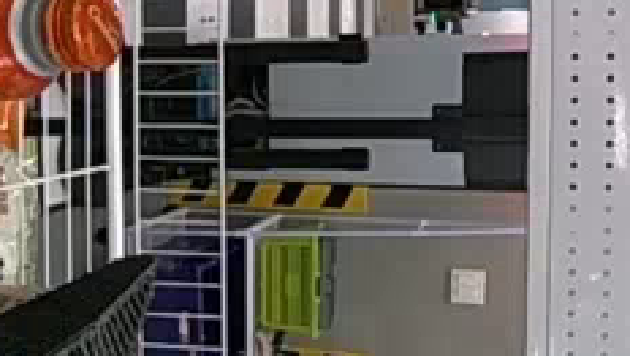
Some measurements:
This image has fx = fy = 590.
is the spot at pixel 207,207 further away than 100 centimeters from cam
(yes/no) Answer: Yes
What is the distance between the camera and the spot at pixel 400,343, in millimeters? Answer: It's about 2210 millimeters away.
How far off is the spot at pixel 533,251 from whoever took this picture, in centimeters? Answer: Depth: 43.2 centimeters.
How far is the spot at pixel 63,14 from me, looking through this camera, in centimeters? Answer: I'd estimate 26.1 centimeters.
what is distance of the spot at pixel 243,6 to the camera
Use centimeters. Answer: That's 237.9 centimeters.
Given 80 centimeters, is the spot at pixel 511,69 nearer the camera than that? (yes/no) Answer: No
